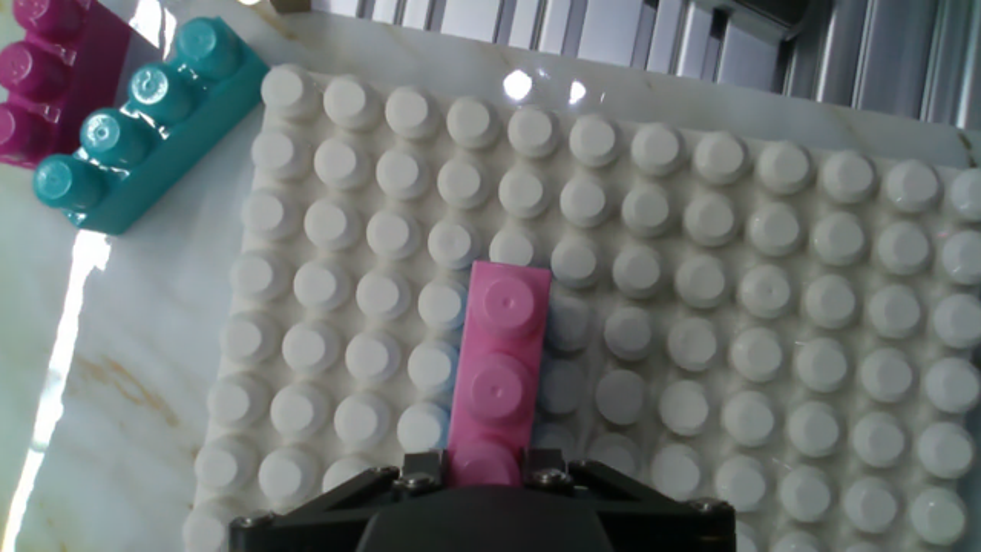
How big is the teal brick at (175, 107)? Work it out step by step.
Actual span: about 12.2 cm
Opposite edges: (65, 214), (242, 43)
Span in pixels = sqrt((242 - 65)^2 + (214 - 43)^2) = 246 px
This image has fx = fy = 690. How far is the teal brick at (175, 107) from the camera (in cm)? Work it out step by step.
Depth = focal length * actual span / span in pixels = 690 * 12.2 / 246 = 34.2 cm
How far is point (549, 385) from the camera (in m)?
0.344
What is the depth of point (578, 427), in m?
0.347
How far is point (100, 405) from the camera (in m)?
0.383
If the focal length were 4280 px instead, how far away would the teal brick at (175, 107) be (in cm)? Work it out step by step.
Depth = focal length * actual span / span in pixels = 4280 * 12.2 / 246 = 212.3 cm
